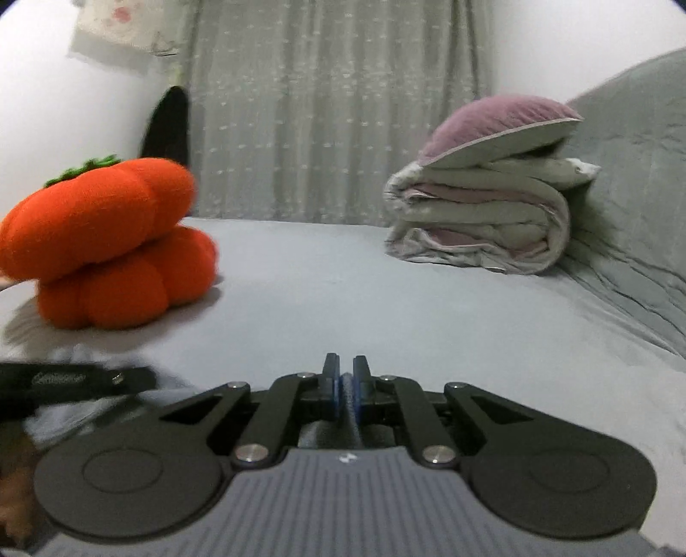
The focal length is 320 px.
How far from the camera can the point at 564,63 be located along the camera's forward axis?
907 mm

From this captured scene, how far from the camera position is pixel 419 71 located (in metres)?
1.888

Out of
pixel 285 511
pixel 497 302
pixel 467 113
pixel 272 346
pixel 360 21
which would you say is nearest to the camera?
pixel 285 511

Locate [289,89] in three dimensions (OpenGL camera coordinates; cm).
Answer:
(-41.0, 139.5, -196.8)

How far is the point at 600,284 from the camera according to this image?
53.0 cm

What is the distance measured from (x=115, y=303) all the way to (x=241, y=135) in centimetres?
212.2

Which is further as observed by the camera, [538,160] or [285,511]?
[538,160]

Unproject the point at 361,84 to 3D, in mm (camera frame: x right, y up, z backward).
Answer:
(106, 1407, -1942)

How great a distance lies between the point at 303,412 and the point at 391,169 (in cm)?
220.8

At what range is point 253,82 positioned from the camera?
1.945 metres

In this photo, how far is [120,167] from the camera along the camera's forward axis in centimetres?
32.4

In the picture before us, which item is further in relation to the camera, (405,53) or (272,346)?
(405,53)

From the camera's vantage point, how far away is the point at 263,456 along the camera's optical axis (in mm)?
55

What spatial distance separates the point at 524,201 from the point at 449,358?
54.1 cm

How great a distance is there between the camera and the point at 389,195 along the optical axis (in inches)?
28.98

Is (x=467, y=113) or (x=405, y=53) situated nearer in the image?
(x=467, y=113)

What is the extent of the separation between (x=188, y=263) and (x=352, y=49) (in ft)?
7.084

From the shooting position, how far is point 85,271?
1.036 ft

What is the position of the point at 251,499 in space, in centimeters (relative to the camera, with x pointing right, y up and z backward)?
(-1.6, -3.7, -4.4)

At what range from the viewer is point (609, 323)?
1.266 ft

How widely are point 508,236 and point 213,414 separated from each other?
2.539 feet

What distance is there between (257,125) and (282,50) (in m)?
0.623

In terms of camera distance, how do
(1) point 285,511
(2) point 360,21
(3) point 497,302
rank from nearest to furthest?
(1) point 285,511, (3) point 497,302, (2) point 360,21
